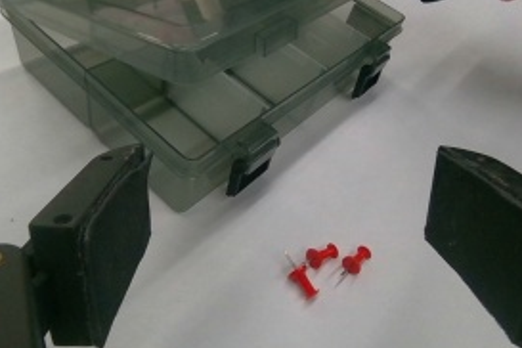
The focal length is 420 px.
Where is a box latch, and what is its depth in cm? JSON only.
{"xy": [257, 148], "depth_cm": 18.0}
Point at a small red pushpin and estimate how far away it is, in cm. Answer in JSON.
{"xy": [352, 262], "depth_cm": 18.5}
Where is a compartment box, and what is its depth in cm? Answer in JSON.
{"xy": [211, 123], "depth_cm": 21.5}
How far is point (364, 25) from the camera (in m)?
0.25
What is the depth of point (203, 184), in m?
0.18
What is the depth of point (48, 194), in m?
0.18
